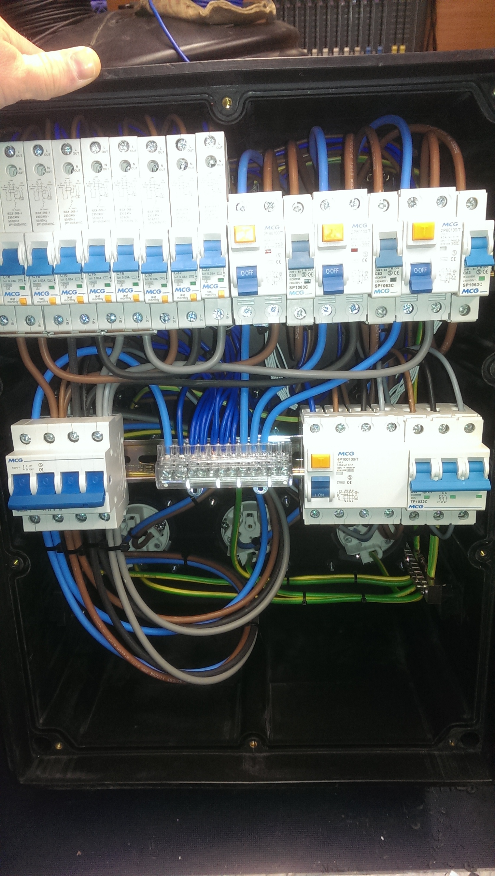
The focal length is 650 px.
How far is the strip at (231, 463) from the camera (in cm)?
50.5
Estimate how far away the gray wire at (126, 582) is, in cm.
54.2
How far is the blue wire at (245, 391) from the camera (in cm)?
47.7
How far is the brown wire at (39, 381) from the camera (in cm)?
48.0
